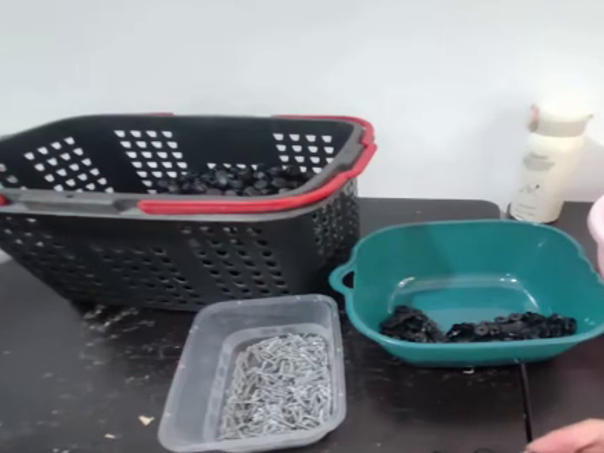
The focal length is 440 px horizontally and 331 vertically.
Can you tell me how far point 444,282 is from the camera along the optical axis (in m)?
0.437

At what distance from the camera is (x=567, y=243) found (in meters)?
0.367

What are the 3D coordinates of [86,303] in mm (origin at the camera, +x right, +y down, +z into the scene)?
(-226, 116, 534)

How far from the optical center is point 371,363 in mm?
365

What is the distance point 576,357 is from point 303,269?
31.1 cm

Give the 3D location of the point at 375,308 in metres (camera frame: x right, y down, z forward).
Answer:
(0.067, 0.100, 0.405)

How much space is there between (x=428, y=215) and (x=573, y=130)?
0.234m

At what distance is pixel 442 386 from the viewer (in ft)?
1.063

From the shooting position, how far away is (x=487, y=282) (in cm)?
42.3

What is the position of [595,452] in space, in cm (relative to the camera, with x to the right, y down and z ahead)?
(16.3, 16.7, 19.2)

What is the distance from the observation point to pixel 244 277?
0.413 meters

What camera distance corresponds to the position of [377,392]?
0.334 metres

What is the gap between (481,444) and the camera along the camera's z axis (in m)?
0.259

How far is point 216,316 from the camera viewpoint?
0.385 metres
